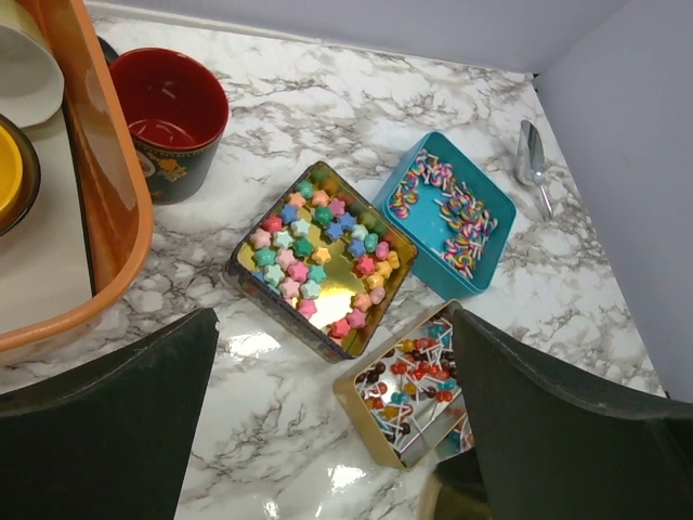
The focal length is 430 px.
**Question:** Range to the spot at pixel (348, 234)? (Unit: centimetres)
**Answer:** 54.2

**Question:** Of the two, the spot at pixel (546, 393) and the spot at pixel (652, 112), which is closest to the camera?
**Answer:** spot at pixel (546, 393)

**Question:** Tell which is farther away: the spot at pixel (239, 483) or the spot at pixel (237, 126).
**Answer:** spot at pixel (237, 126)

**Question:** Depth reading at the spot at pixel (588, 179)? (Unit: centimetres)
**Answer:** 89.1

**Question:** Quick one: depth of the spot at pixel (388, 218)? (Unit: centimetres)
**Answer:** 52.5

